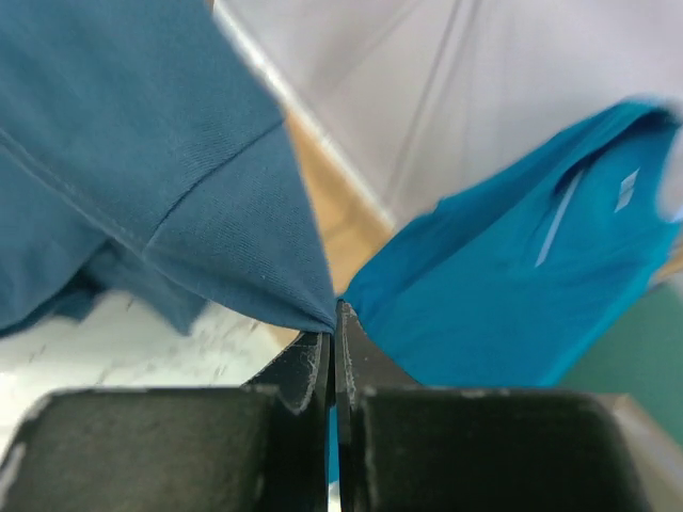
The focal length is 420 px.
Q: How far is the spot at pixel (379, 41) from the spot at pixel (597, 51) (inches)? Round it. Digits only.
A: 11
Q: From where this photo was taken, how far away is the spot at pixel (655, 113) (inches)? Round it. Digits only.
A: 13
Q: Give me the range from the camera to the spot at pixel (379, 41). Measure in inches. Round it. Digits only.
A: 24
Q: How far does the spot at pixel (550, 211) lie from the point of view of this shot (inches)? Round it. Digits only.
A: 14
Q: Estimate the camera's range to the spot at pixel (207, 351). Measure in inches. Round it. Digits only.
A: 20
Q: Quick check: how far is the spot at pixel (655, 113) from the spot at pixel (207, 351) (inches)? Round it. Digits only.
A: 20
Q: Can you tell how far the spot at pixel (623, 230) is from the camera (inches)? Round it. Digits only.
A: 10
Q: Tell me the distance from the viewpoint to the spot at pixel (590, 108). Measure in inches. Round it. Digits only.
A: 18
